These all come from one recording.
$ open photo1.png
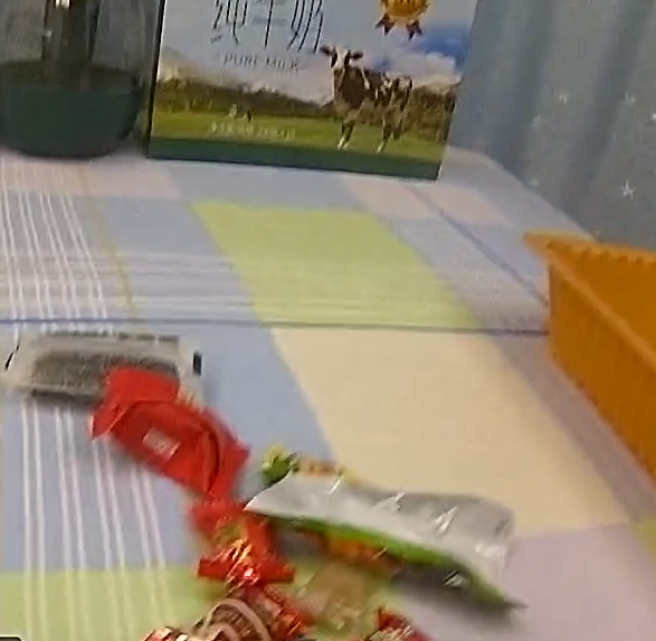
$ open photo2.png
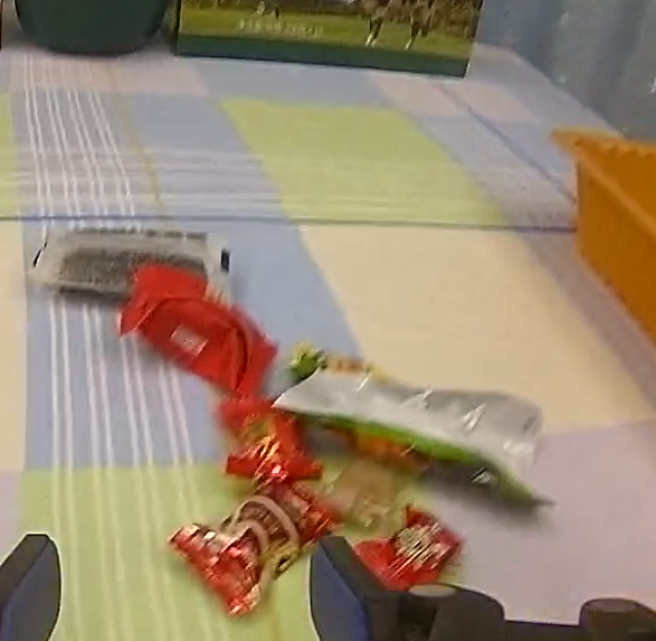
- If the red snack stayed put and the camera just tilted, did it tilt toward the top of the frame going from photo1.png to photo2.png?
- No.
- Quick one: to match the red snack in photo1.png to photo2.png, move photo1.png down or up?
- Up.
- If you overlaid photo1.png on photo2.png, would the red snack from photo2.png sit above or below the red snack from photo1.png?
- Above.
